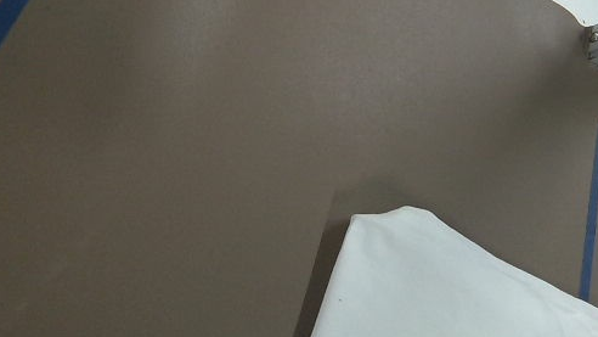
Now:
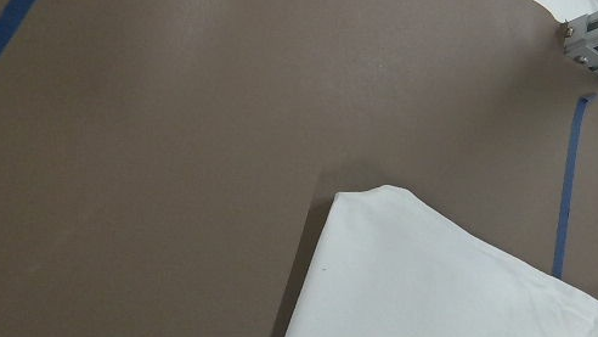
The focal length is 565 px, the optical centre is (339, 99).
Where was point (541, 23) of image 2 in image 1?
[564, 27]
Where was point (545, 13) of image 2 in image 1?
[568, 17]
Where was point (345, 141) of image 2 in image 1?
[360, 157]
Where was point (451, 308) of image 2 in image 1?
[474, 336]
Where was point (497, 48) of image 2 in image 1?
[519, 54]
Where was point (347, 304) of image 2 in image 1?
[363, 336]
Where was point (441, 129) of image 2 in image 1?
[462, 142]
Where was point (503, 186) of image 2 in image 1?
[527, 203]
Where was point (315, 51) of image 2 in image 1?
[327, 60]
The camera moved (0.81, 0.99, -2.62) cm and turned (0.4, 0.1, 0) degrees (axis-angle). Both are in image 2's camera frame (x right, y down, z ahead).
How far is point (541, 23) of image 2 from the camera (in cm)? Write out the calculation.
Match in image 1: (564, 27)
Lens distortion: small
With the camera's turn undone = (564, 27) rotated by (-0.4, -0.1, 0) degrees = (563, 31)
Parallax in x = 563 - 541 = 22 px
Pixels from centre = 563 - 339 = 224 px
Depth = (focal length * move right - pixels from centre * move ahead) / parallax = (565 * 0.81 - 224 * (-2.62)) / 22 = (457.65 - (-586.88)) / 22 = 1044.53 / 22 = 47.5 cm
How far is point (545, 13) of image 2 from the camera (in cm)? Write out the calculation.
Match in image 1: (568, 17)
Lens distortion: small
With the camera's turn undone = (568, 17) rotated by (-0.4, -0.1, 0) degrees = (567, 21)
Parallax in x = 567 - 545 = 22 px
Pixels from centre = 567 - 339 = 228 px
Depth = (focal length * move right - pixels from centre * move ahead) / parallax = (565 * 0.81 - 228 * (-2.62)) / 22 = (457.65 - (-597.36)) / 22 = 1055.01 / 22 = 48.0 cm
